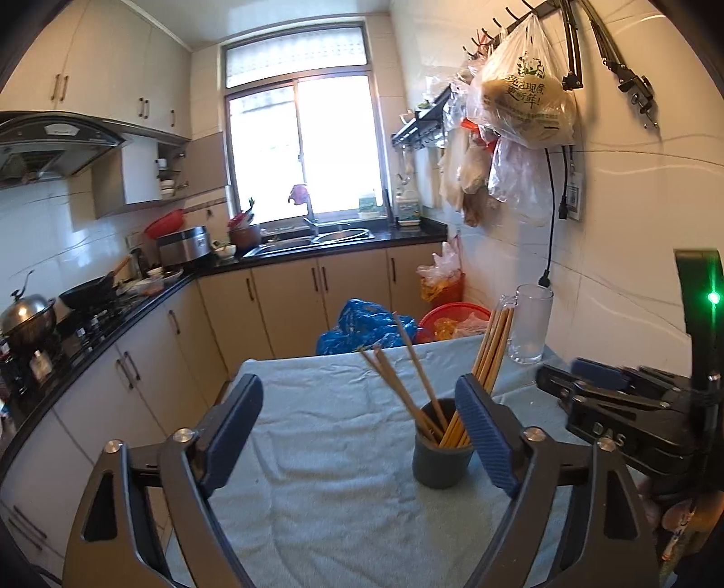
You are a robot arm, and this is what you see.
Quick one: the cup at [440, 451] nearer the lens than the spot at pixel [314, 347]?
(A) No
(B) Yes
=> B
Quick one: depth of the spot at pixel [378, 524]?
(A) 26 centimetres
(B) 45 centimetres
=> A
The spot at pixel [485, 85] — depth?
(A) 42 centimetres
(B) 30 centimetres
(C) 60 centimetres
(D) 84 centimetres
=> A
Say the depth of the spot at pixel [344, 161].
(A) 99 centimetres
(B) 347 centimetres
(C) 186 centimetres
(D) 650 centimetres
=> C
